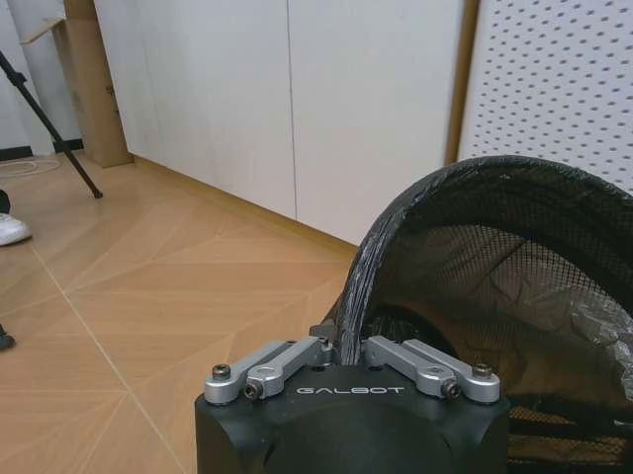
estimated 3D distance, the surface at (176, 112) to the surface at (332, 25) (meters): 0.791
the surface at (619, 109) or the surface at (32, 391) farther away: surface at (32, 391)
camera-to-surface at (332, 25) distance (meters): 0.779
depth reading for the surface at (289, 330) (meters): 0.747
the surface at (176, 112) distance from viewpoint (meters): 1.367
